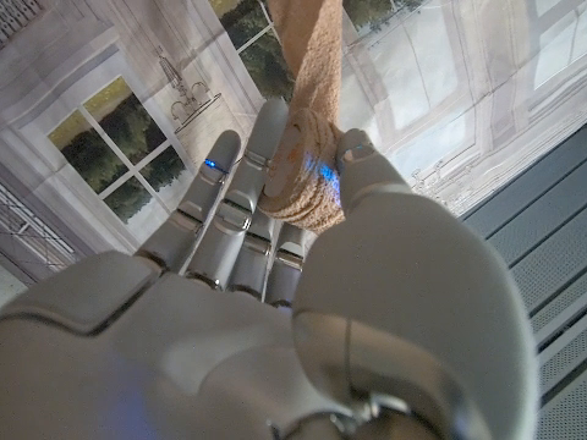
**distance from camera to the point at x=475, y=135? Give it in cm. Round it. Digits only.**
67

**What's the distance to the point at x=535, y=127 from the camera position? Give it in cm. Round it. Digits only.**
74

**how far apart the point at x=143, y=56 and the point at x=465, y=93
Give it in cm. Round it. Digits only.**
63

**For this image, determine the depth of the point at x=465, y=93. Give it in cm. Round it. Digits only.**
61

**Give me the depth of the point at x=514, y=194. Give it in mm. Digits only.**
1782

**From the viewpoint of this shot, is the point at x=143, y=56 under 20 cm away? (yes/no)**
no

